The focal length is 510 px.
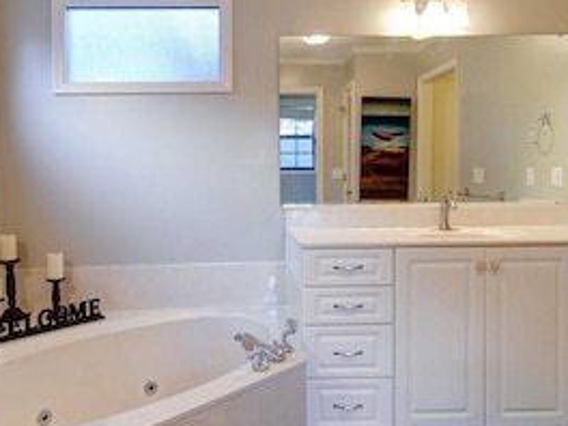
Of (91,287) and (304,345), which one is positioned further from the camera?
(91,287)

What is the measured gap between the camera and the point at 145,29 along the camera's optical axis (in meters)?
2.50

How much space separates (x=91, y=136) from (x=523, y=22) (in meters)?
2.30

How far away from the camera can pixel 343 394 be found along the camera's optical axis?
2.15m

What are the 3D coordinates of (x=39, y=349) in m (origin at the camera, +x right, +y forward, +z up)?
(-1.03, 2.06, -0.56)

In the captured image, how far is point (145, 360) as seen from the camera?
2329mm

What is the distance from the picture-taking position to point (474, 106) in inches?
106

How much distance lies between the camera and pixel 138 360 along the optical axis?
231cm

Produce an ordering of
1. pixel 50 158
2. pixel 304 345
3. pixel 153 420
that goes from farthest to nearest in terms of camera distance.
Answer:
pixel 50 158, pixel 304 345, pixel 153 420

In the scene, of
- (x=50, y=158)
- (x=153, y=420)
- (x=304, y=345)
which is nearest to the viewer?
(x=153, y=420)

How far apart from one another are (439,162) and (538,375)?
1.07 m

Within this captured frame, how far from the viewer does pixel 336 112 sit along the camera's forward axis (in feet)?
8.61

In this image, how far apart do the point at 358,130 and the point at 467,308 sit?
1.02 meters

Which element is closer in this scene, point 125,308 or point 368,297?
point 368,297

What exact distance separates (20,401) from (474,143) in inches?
95.5

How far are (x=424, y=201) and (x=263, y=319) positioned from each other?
41.1 inches

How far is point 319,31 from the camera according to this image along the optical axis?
257cm

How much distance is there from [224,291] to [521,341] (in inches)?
53.6

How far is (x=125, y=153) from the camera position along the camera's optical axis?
2.52m

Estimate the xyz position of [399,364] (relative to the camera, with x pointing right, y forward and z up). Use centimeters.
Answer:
(45, 216, -61)

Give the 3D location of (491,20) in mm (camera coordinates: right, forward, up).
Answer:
(1050, 2661, 1004)

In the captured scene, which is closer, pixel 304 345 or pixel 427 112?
pixel 304 345

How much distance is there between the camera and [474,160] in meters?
2.70
